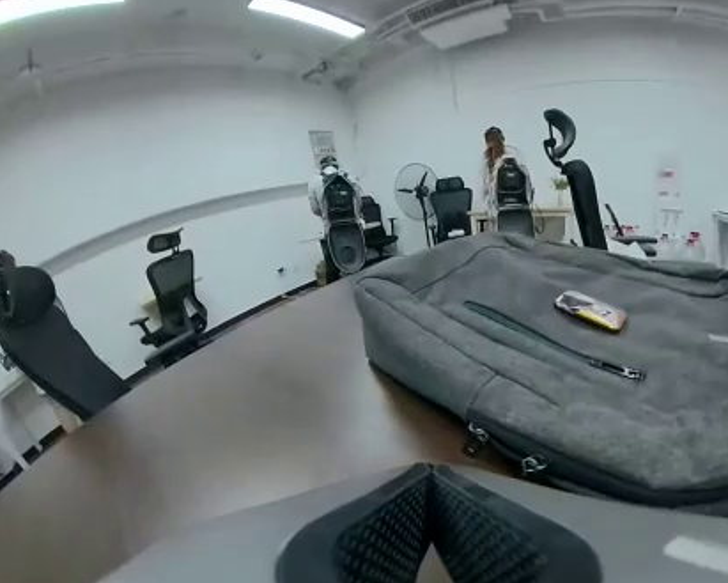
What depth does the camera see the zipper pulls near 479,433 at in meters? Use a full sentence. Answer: Judging by eye, the zipper pulls near 479,433 are 0.13 m from the camera.
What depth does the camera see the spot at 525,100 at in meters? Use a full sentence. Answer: Judging by eye, the spot at 525,100 is 2.48 m from the camera.
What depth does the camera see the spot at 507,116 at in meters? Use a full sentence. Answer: Judging by eye, the spot at 507,116 is 2.68 m from the camera.
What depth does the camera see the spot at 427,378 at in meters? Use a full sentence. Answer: Judging by eye, the spot at 427,378 is 0.18 m from the camera.
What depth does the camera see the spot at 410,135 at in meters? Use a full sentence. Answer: Judging by eye, the spot at 410,135 is 3.59 m from the camera.
